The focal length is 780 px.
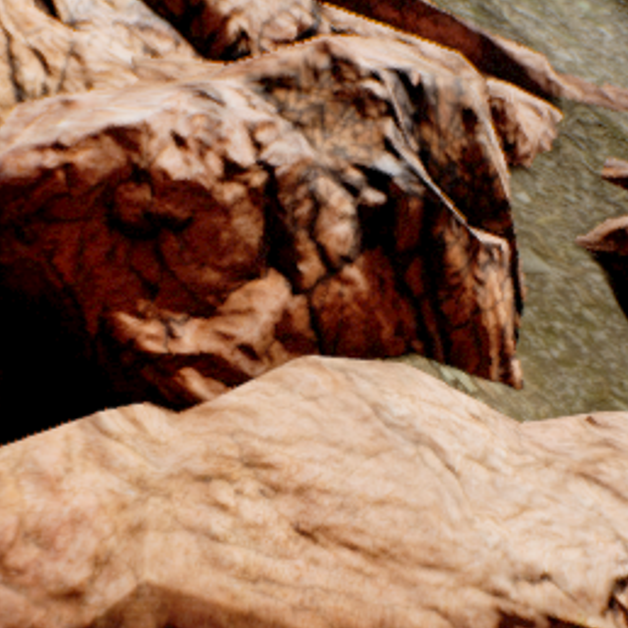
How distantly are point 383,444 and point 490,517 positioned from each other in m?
2.38

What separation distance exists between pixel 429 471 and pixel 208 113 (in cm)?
852

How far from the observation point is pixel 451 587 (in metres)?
12.4

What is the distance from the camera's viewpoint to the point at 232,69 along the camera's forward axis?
67.2 feet

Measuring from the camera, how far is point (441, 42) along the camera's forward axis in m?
36.9

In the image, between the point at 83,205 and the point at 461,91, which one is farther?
the point at 461,91

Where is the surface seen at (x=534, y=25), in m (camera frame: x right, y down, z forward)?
(13.38, -17.16, 48.39)

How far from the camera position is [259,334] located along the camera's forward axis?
51.4ft

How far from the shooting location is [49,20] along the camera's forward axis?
21.0 meters

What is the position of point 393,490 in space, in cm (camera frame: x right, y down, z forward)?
(142, 316, 1352)

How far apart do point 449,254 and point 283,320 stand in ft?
16.7

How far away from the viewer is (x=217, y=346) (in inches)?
604

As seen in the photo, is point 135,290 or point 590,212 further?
point 590,212

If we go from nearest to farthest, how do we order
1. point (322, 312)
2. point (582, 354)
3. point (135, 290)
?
point (135, 290)
point (322, 312)
point (582, 354)

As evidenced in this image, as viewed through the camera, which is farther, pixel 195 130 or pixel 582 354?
pixel 582 354

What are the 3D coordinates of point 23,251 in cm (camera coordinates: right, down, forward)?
(-523, -106, 1437)

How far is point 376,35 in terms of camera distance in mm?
31116

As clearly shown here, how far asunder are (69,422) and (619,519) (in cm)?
1085

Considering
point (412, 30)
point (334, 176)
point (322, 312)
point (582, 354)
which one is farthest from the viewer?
point (412, 30)

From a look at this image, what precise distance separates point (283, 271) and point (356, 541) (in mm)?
6103

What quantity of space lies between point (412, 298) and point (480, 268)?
264cm

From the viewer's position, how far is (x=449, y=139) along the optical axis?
69.5 ft

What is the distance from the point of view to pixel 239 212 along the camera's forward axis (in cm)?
1620
